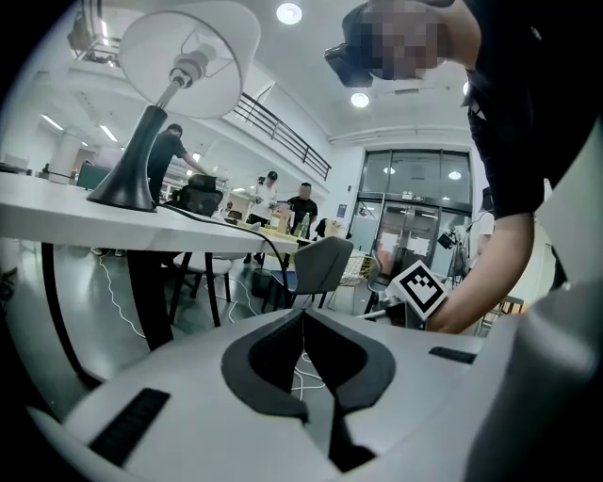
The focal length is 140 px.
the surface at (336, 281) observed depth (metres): 1.145
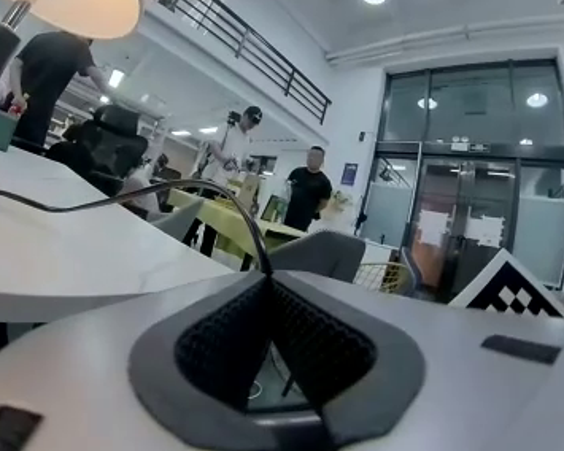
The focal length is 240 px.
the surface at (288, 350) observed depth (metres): 0.111
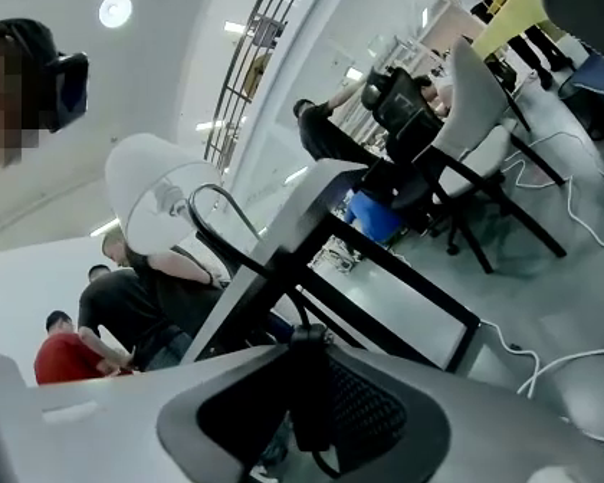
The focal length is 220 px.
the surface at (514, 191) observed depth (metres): 0.943
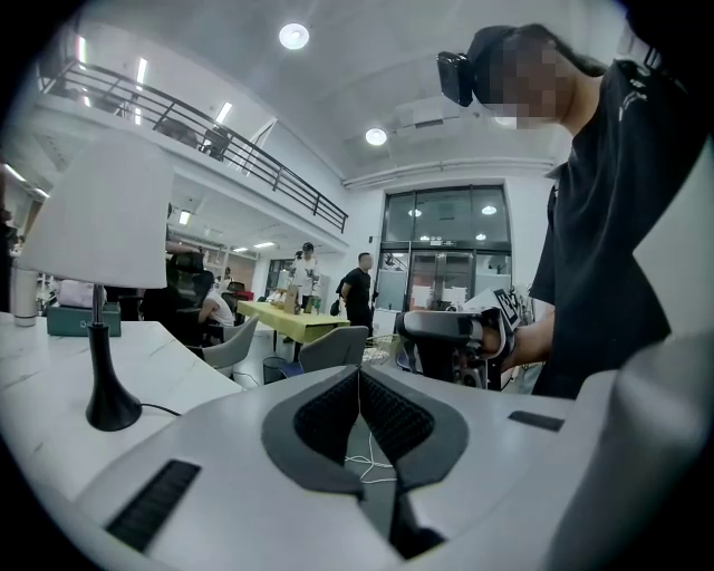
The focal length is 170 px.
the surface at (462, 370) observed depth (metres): 0.177
